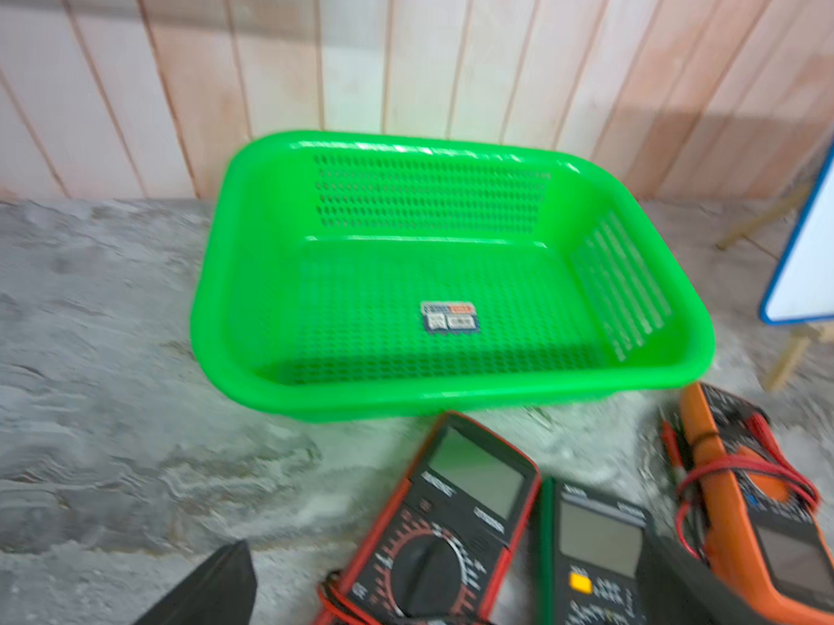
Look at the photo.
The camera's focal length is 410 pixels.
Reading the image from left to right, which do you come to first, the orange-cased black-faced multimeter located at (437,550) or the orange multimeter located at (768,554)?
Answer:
the orange-cased black-faced multimeter
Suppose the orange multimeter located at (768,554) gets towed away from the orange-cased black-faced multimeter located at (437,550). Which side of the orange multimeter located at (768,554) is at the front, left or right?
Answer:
right
